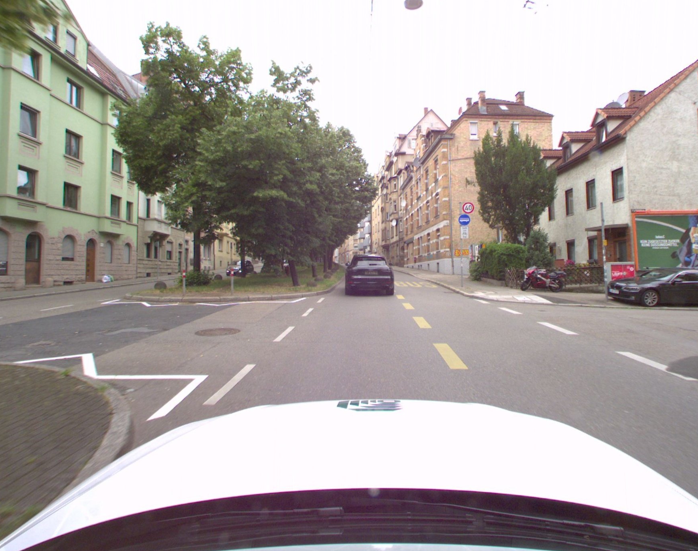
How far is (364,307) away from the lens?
11483mm

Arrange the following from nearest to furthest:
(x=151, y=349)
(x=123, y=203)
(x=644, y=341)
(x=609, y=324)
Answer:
(x=151, y=349), (x=644, y=341), (x=609, y=324), (x=123, y=203)

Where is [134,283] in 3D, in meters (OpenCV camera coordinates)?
(-14.81, 0.51, 27.60)

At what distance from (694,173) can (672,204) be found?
1856 mm

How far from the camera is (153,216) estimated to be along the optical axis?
32.5 metres

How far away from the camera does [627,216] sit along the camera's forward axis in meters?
17.9

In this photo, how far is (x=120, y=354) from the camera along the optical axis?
6.36m

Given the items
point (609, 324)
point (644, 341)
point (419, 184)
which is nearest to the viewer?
point (644, 341)

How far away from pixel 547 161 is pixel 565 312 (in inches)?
533

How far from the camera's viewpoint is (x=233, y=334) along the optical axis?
782 cm

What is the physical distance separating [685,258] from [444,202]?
58.7 ft

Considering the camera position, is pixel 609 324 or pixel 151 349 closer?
pixel 151 349

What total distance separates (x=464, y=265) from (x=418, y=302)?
835 inches

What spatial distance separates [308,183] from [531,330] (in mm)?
10853

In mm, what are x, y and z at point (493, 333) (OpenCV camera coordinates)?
(2886, 1136, 7718)

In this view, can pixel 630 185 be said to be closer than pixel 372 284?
No

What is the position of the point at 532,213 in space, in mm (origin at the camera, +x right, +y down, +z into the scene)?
(10162, -3431, 21044)

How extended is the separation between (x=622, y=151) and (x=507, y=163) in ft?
18.0

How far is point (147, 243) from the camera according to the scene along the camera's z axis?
107 ft

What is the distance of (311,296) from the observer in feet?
49.2

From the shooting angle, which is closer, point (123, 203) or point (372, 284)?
point (372, 284)

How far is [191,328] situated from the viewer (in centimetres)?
864

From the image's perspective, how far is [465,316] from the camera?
9837 mm
